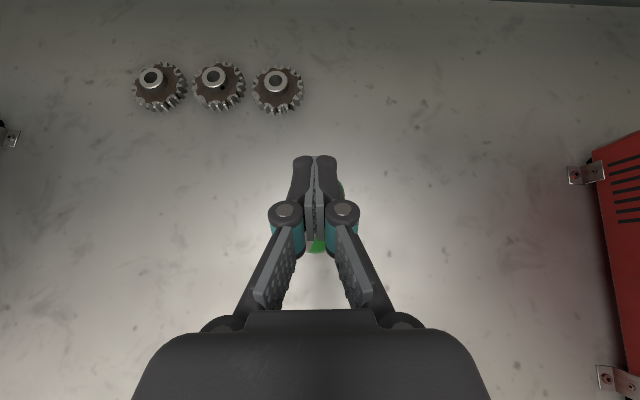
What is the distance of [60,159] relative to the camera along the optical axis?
32.4 cm

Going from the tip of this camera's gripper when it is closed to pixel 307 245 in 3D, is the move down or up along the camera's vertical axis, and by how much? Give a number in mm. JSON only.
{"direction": "down", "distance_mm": 35}

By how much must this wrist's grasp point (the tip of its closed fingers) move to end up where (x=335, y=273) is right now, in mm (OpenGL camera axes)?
(21, -96, -152)

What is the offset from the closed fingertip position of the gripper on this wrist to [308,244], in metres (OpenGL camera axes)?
(-0.004, -0.035, -0.011)

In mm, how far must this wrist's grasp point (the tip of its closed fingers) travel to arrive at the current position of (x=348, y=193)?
177

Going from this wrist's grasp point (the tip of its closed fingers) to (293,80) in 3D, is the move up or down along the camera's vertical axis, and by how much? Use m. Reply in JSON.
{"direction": "up", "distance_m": 0.155}

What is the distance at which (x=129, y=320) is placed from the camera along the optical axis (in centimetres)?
28.0

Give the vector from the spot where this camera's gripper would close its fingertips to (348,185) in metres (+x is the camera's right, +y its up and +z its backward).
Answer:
(0.039, 0.011, -0.175)

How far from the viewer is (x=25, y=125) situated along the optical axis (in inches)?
13.20

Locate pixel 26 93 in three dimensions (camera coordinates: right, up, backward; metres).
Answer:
(-0.421, 0.153, -0.346)

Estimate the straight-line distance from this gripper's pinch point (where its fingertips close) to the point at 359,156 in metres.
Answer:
0.198

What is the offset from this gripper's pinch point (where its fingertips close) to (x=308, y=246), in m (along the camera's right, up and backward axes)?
(-0.004, -0.036, -0.010)

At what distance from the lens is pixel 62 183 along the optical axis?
0.317 metres

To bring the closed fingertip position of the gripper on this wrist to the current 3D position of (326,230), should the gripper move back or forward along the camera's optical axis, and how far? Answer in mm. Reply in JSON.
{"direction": "back", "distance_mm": 30}

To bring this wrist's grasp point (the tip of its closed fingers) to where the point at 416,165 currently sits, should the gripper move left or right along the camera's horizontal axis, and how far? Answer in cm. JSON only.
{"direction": "right", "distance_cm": 12.9}

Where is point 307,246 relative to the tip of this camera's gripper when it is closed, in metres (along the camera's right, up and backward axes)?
(-0.005, -0.036, -0.010)

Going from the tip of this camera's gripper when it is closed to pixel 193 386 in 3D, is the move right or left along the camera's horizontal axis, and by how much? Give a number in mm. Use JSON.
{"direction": "left", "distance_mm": 21}
